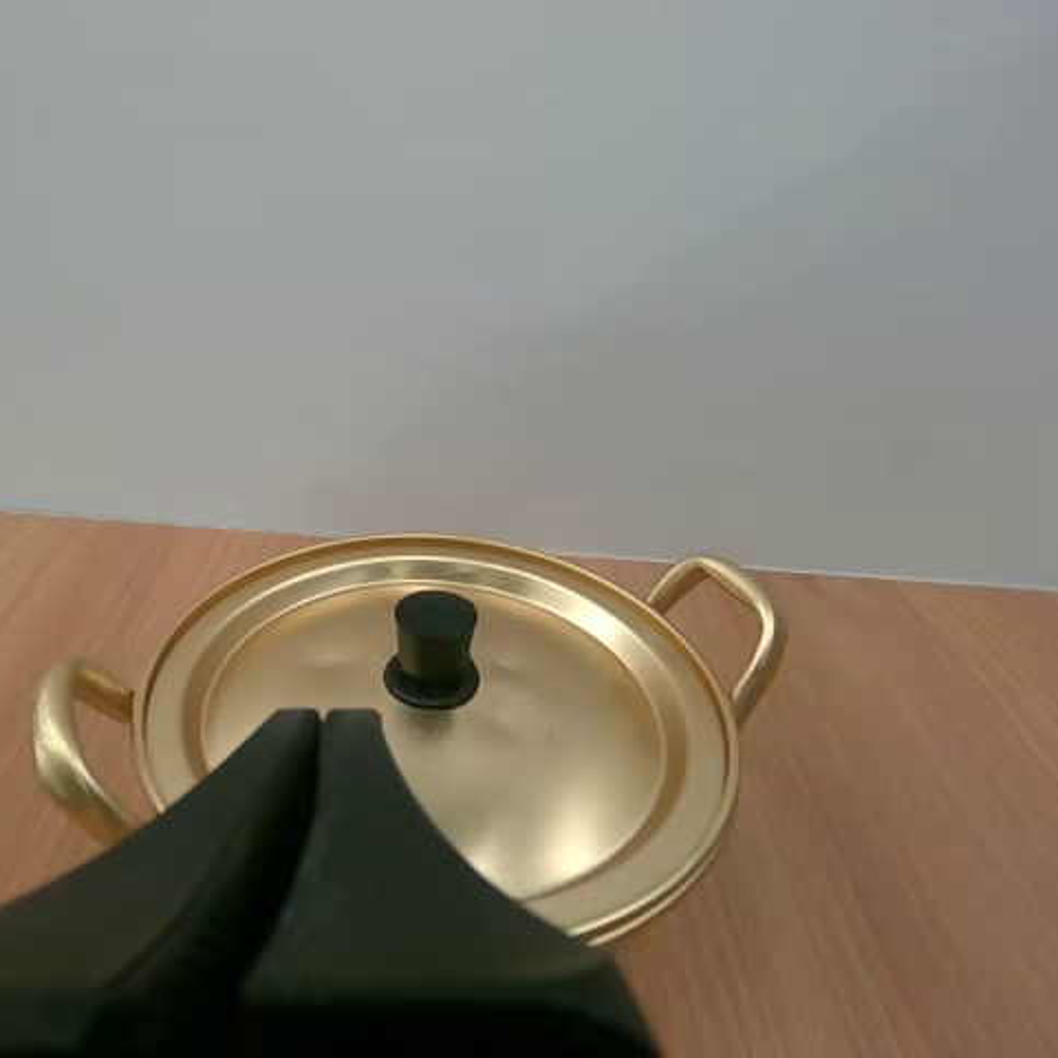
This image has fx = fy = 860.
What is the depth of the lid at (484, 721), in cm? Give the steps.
Physical size ≈ 15.5 cm
Edge pixels: (177, 628), (732, 797)
Size in the image = √((732 − 177)² + (797 − 628)²) = 580 px
Depth = focal length × physical size / size in the image = 860 × 15.5 / 580 = 23.0 cm
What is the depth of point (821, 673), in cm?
37.2
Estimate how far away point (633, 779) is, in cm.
20.5
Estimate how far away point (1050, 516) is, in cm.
42.3
